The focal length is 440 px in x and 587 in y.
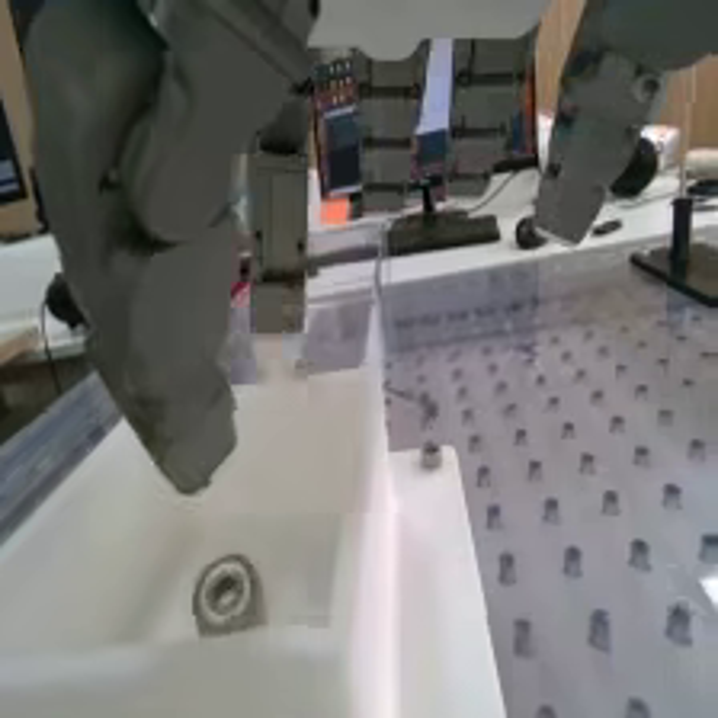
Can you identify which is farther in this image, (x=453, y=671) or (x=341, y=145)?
(x=341, y=145)

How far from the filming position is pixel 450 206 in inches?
47.46

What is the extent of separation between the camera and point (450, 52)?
1004 millimetres

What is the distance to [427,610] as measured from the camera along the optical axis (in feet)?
0.493

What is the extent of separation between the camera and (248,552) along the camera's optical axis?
0.625ft

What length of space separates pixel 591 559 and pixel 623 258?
352 mm

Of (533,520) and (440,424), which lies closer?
(533,520)

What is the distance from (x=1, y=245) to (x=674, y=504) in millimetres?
1493

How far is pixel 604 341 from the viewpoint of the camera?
1.004ft

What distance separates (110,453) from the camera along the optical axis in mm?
165

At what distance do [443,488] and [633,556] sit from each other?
0.244 ft

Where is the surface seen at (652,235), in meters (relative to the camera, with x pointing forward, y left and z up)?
(0.733, -0.486, 0.155)

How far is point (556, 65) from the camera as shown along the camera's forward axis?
88.24 inches

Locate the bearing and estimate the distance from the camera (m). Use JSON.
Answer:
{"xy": [229, 594], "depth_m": 0.170}

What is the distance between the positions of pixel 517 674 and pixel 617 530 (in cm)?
6.8

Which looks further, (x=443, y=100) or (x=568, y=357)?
(x=443, y=100)

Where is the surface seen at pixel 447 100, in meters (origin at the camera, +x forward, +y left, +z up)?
(1.023, -0.195, 0.452)

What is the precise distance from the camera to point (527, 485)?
0.201 metres
